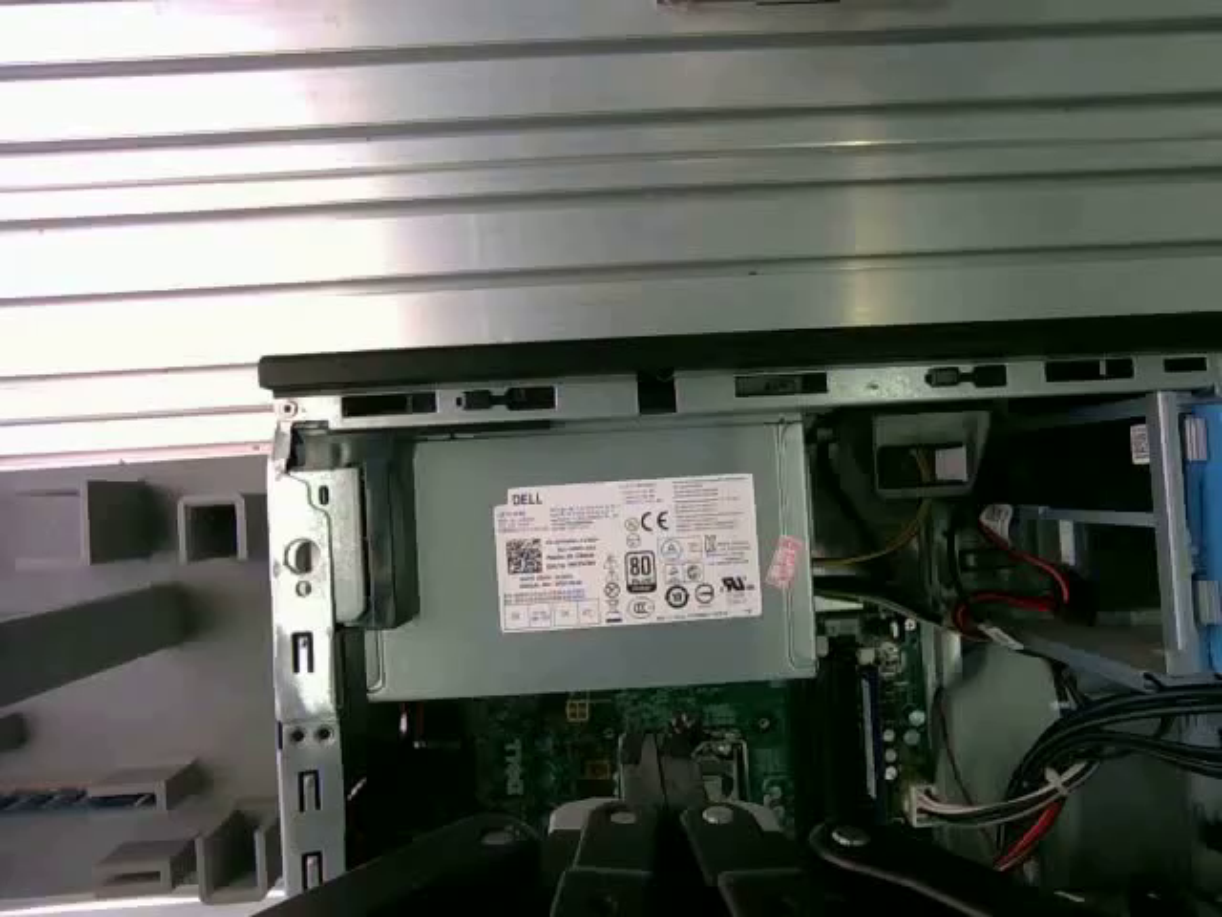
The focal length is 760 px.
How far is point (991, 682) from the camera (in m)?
0.38
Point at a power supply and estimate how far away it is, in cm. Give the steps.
Pixel: (592, 554)
Edge pixels: (418, 567), (786, 545)
Apparent size = sqrt((786 - 418)**2 + (567 - 545)**2) = 369 px
True size ~ 10.9 cm
Distance = focal length * true size / apparent size = 760 * 10.9 / 369 = 22.4 cm
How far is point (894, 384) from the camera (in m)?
0.22
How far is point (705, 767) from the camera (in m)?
0.36
